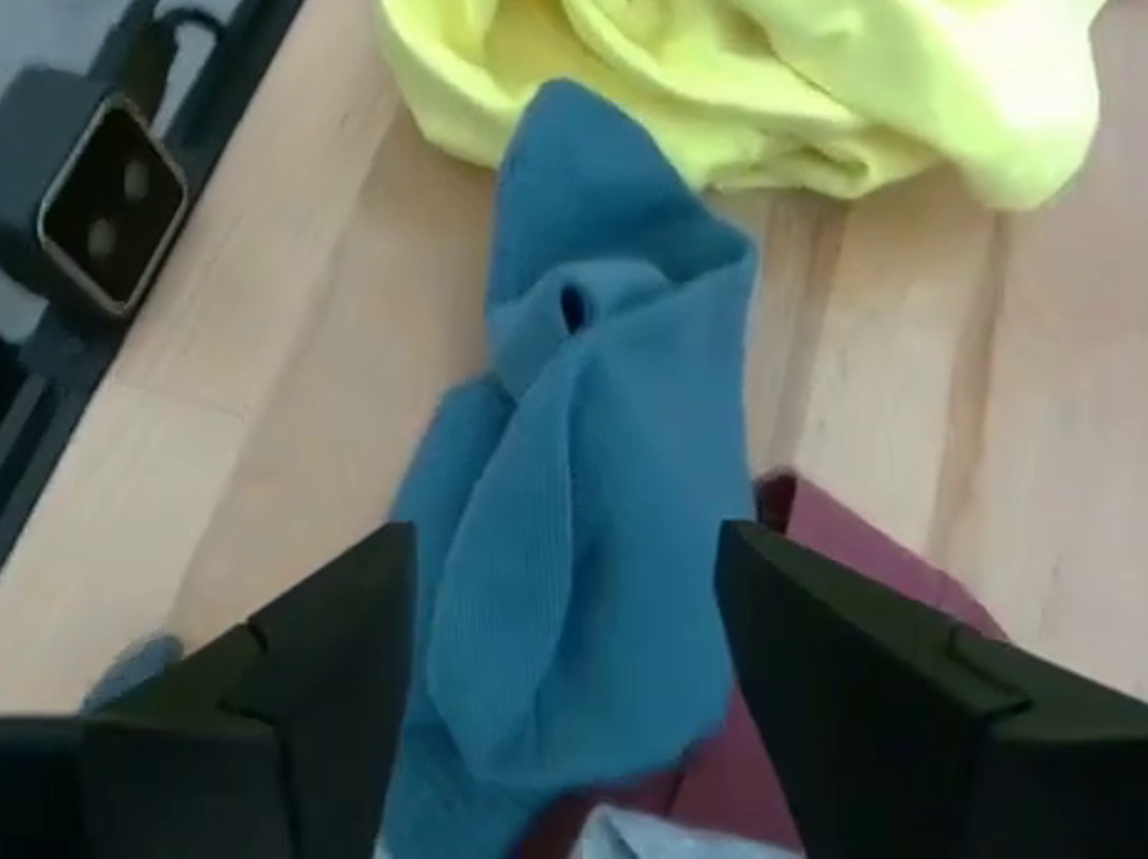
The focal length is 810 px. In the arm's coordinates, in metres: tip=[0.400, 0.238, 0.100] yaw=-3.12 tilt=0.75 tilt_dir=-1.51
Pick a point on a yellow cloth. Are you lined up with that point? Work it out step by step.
Yellow cloth: at (780, 65)
Going straight down, the gripper lands at: (549, 613)
Offset right in the picture: about 0.061 m
Offset up in the picture: about 0.129 m
Picture right, in the arm's axes = (cos(yaw), sin(yaw)) = (cos(-3.12), sin(-3.12)) = (-1.000, -0.022)
Picture up, in the arm's axes = (-sin(yaw), cos(yaw)) = (0.022, -1.000)
Move = offset right * picture right + offset up * picture up = 0.061 * (-1.000, -0.022) + 0.129 * (0.022, -1.000) = (-0.058, -0.130) m
Goal = tip + move = (0.400, 0.238) + (-0.058, -0.130) = (0.342, 0.108) m
Distance to move = sqrt((-0.058)^2 + (-0.130)^2) = 0.142 m
Lined up (within 0.02 m)? 0.142 >= 0.02, so no
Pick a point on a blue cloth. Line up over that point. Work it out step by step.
Blue cloth: at (569, 511)
Going straight down, the gripper lands at: (549, 613)
Offset right in the picture: about 0.004 m
Offset up in the picture: about 0.018 m
Picture right, in the arm's axes = (cos(yaw), sin(yaw)) = (cos(-3.12), sin(-3.12)) = (-1.000, -0.022)
Picture up, in the arm's axes = (-sin(yaw), cos(yaw)) = (0.022, -1.000)
Move = offset right * picture right + offset up * picture up = 0.004 * (-1.000, -0.022) + 0.018 * (0.022, -1.000) = (-0.004, -0.018) m
Goal = tip + move = (0.400, 0.238) + (-0.004, -0.018) = (0.396, 0.220) m
Distance to move = sqrt((-0.004)^2 + (-0.018)^2) = 0.018 m
Lined up already (within 0.02 m)? 0.018 < 0.02, so yes
